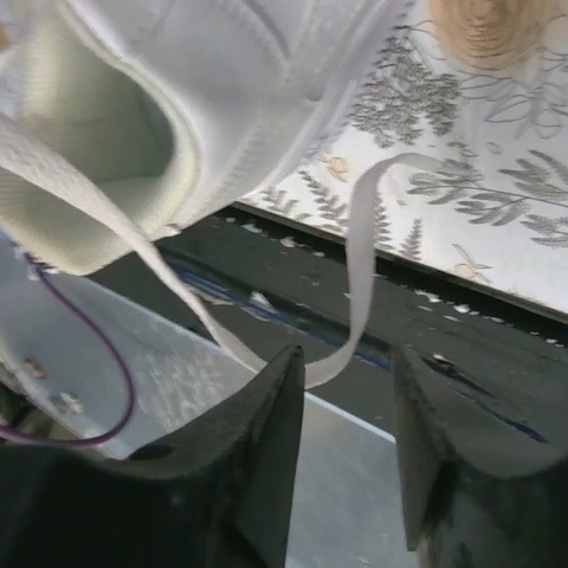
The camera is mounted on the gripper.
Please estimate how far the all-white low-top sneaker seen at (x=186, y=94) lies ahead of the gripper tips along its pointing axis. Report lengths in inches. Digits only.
1.3
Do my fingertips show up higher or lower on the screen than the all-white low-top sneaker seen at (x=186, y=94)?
lower
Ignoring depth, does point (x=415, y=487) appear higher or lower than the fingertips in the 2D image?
lower
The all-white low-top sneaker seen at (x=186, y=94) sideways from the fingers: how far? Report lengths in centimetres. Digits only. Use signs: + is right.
-3.8
